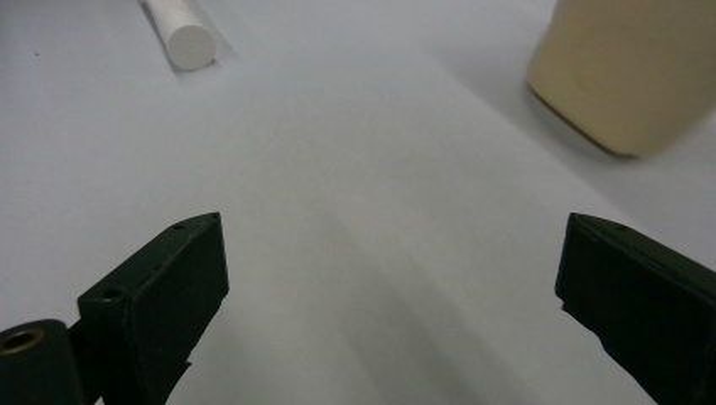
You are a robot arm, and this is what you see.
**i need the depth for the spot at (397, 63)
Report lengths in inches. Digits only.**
8.7

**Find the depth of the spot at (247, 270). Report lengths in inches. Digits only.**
5.9

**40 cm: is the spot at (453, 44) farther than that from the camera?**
no

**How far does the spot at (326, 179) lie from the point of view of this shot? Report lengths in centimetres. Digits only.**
17.5

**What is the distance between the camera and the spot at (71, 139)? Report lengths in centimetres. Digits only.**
18.4

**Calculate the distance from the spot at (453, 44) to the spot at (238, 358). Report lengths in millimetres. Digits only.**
214

